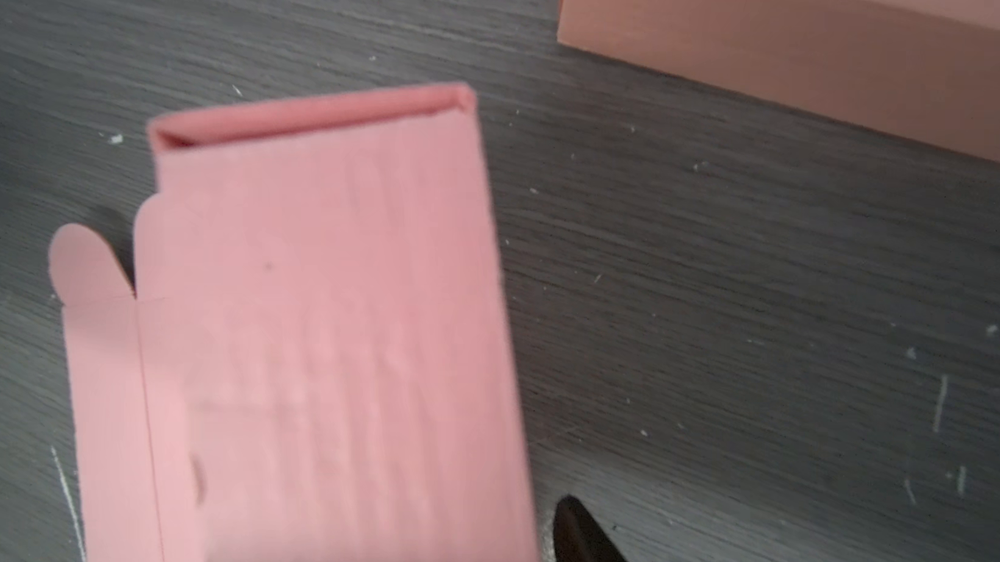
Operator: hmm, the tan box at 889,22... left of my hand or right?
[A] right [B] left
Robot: A
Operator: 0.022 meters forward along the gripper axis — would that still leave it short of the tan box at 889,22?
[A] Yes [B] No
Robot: A
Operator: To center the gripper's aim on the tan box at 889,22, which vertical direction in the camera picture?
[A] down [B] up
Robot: B
